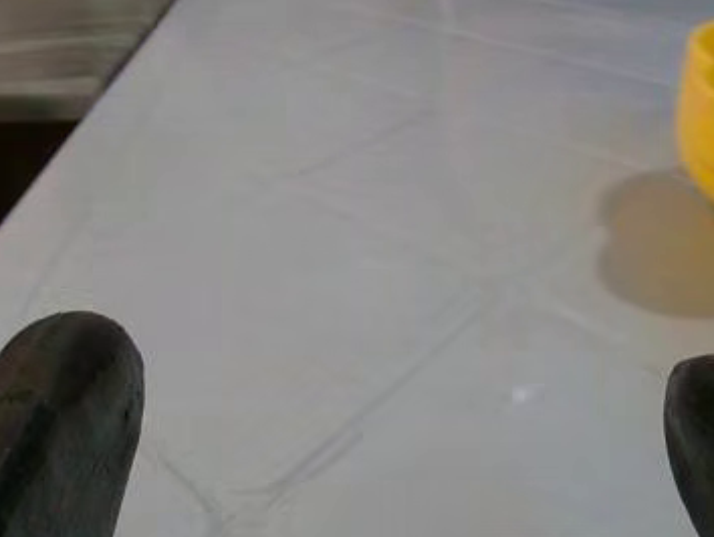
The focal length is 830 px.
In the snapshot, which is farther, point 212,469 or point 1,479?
point 212,469

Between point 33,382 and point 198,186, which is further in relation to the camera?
point 198,186

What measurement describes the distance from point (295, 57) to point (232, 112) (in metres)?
0.090

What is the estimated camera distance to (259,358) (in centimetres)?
21.3

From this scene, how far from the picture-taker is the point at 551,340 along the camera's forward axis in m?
0.219

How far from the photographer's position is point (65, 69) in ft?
1.435

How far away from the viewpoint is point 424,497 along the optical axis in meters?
0.169

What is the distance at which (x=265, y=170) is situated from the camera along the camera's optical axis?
1.055ft

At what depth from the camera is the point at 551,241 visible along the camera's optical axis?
26.7 cm

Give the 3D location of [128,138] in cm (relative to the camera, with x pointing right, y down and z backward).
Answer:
(-9.7, -5.5, -35.3)

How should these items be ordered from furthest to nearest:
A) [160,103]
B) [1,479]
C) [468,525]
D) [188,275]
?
[160,103] > [188,275] > [468,525] > [1,479]

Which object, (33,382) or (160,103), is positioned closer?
(33,382)

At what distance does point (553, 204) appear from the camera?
291 mm

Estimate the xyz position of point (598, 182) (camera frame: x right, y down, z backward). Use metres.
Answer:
(0.089, -0.032, -0.306)

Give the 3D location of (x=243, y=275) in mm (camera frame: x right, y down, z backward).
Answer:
(-34, 2, -251)

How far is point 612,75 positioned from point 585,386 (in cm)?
26.4

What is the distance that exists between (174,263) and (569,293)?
121mm

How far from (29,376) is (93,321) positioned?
15mm

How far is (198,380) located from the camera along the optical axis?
0.673ft

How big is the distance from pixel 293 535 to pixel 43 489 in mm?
99

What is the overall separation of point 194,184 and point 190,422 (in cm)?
13.9

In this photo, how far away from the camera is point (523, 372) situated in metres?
0.206

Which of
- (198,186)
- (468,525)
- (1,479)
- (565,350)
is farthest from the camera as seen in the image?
(198,186)
